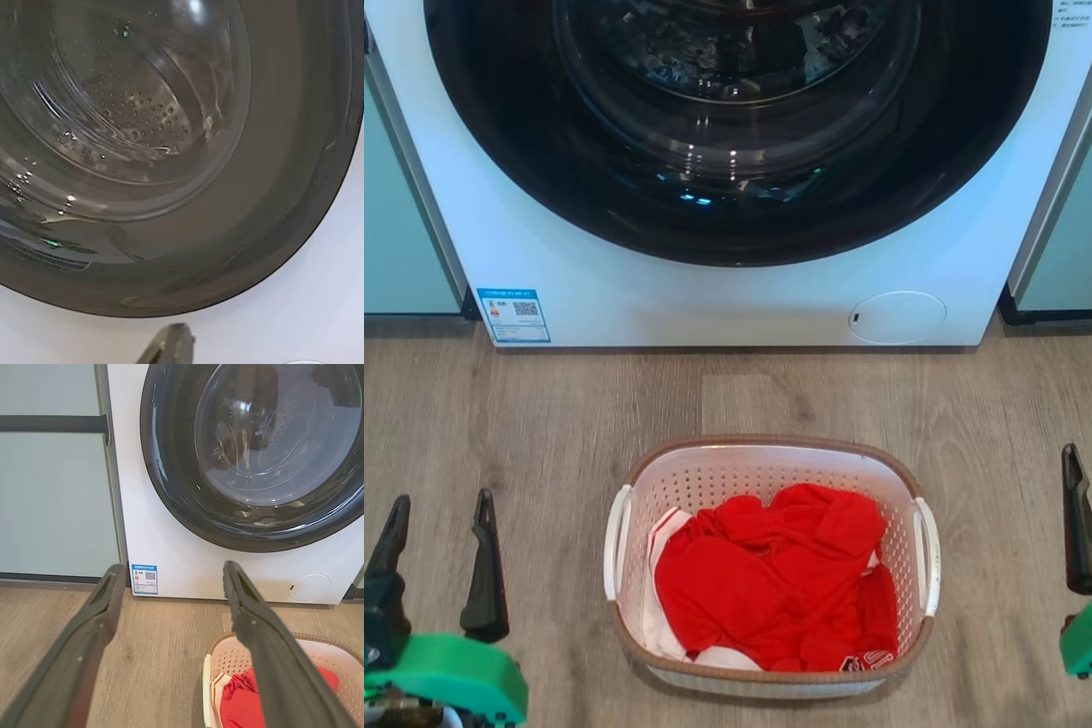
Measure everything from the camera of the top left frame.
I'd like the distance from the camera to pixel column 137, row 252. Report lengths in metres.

It's 0.543 metres away.

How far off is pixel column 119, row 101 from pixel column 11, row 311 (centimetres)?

About 29.4 centimetres.

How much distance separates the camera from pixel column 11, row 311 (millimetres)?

The depth is 649 millimetres.

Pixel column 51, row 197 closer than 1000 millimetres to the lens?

yes

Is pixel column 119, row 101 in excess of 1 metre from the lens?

no

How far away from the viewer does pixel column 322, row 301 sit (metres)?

0.545 metres.

